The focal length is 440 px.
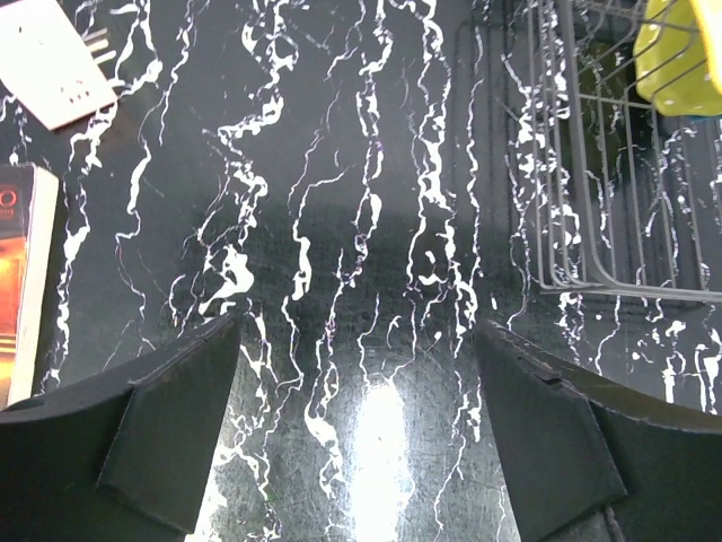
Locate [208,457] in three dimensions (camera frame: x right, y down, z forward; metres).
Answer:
(-0.043, 0.051, 0.122)

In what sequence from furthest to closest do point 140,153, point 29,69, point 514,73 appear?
1. point 514,73
2. point 140,153
3. point 29,69

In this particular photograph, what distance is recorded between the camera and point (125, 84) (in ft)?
1.217

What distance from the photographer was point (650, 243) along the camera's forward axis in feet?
1.392

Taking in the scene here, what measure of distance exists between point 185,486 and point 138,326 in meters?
0.263

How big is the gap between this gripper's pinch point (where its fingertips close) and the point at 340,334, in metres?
0.212

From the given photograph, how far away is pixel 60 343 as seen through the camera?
32.3 centimetres

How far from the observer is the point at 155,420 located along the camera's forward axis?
8.9cm

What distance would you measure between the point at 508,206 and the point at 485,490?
0.246 m

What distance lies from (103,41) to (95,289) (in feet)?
0.714

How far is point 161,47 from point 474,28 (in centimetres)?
30.0

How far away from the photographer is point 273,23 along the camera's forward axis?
40.5 centimetres

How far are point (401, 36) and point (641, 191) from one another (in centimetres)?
28.3

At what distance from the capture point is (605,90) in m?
0.453

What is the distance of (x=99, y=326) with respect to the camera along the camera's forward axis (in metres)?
0.330

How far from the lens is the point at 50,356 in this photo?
320 mm

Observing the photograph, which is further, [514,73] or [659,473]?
[514,73]

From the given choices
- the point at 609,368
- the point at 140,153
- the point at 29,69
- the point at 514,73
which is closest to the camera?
the point at 29,69

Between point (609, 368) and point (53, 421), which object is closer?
point (53, 421)

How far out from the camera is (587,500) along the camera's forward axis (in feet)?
0.256

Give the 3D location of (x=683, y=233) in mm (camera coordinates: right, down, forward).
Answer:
(319, -42, 433)

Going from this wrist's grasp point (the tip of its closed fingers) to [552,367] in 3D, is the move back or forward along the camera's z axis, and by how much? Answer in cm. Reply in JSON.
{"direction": "back", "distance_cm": 4.8}

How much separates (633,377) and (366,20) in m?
0.416

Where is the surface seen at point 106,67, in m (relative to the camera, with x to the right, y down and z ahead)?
(-0.219, -0.177, 0.371)

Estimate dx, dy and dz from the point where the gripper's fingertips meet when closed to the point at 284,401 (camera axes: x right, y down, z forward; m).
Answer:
(-0.058, 0.079, 0.192)

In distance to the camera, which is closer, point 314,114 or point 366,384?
point 366,384

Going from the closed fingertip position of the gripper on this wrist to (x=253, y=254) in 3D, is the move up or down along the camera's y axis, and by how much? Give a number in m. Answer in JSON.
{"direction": "up", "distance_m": 0.036}
